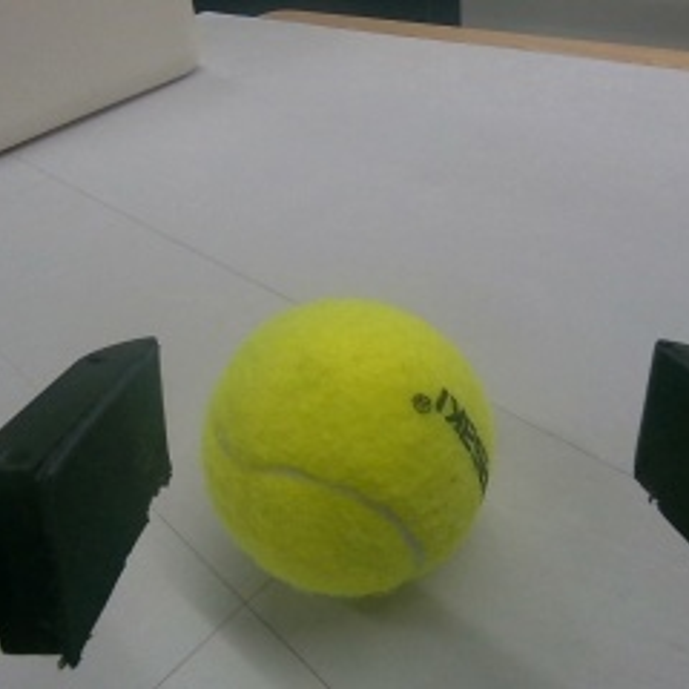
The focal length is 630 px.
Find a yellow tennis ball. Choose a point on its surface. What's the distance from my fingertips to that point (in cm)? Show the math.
Where the fingertips would meet: pixel (392, 380), depth ≈ 11.2 cm
Yellow tennis ball: pixel (345, 443), depth ≈ 11.6 cm
Forward = object depth - fingertip depth = 11.6 - 11.2 = 0.4 cm
Right of the fingertips ≈ -0.8 cm
Down from the fingertips ≈ 1.2 cm
Distance = sqrt(forward^2 + right^2 + down^2) = sqrt(0.4^2 + (-0.8)^2 + 1.2^2) = 1.5 cm
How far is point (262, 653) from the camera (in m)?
0.147
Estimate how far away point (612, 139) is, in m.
0.324
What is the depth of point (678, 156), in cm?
30.2
